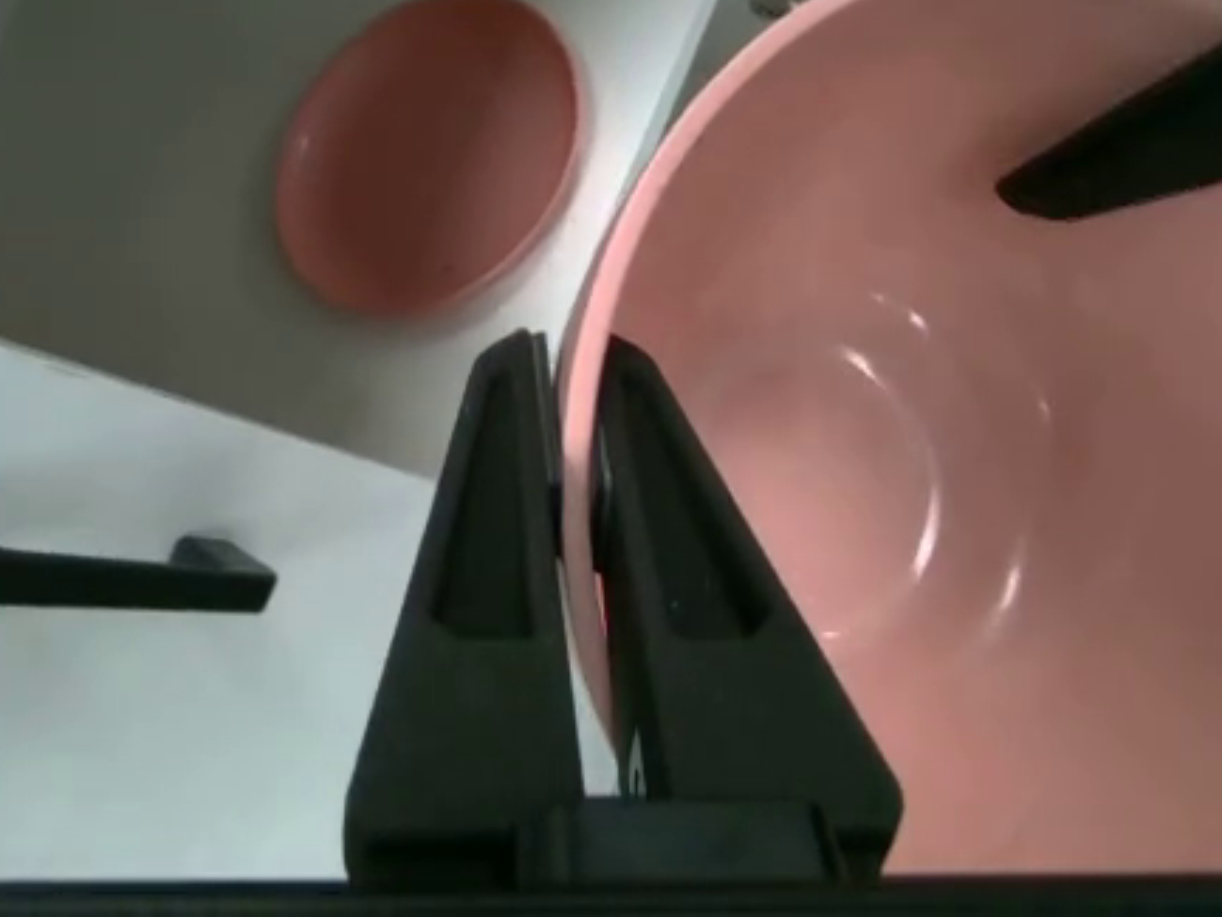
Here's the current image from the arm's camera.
The true width of the pink bowl located at (430, 150) is 17 centimetres.
Measured from the camera, the pink bowl located at (430, 150) is 44 centimetres away.
